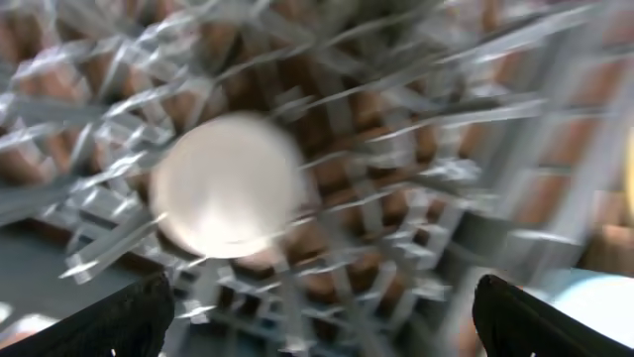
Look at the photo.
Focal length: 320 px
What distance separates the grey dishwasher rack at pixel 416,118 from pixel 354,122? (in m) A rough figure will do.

0.05 m

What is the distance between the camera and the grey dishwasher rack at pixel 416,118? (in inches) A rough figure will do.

9 in

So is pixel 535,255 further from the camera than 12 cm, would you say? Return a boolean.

True

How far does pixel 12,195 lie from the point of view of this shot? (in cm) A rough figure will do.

18 cm

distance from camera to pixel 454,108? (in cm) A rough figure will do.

24 cm

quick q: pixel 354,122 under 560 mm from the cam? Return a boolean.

True

